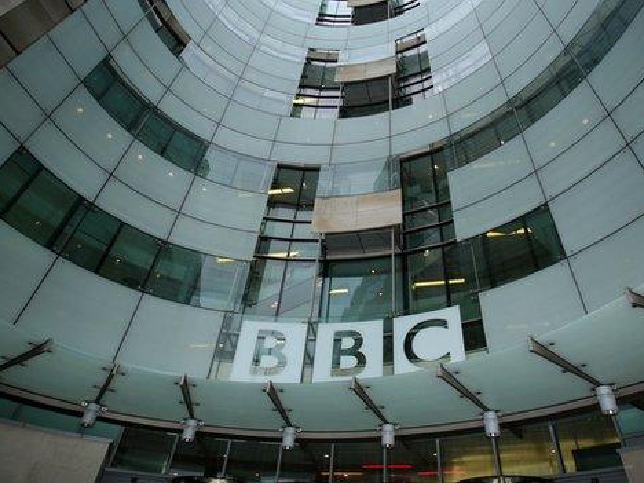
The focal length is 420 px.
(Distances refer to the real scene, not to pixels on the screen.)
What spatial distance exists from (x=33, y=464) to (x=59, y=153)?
783 cm

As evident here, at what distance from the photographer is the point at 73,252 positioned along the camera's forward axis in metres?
12.2

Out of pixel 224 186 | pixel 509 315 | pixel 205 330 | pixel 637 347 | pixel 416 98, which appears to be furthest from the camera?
pixel 416 98

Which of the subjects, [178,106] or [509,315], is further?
[178,106]

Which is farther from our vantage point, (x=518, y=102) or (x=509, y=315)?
(x=518, y=102)

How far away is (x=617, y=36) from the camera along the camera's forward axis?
415 inches

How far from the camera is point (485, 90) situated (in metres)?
15.5

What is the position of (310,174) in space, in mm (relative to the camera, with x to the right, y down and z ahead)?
(-445, -2839, 17917)

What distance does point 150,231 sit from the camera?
45.7 feet

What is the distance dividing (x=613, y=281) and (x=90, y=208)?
1389cm

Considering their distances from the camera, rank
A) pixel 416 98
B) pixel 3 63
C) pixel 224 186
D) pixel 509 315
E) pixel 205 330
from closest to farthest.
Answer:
pixel 3 63 < pixel 509 315 < pixel 205 330 < pixel 224 186 < pixel 416 98

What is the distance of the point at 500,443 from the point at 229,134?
47.5 feet

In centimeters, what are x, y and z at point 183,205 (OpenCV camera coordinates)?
(-469, -123, 1500)

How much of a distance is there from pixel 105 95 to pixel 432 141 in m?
11.5

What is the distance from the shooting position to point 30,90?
11.8 meters

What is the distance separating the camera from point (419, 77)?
20.3m

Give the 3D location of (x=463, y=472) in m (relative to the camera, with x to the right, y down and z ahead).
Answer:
(3.27, 5.34, 9.49)

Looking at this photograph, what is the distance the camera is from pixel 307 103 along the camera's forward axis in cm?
2057

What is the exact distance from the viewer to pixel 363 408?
937cm

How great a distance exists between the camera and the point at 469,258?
12.8 meters

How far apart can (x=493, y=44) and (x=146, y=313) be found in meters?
16.0

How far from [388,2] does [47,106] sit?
848 inches

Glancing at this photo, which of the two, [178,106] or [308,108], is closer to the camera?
[178,106]
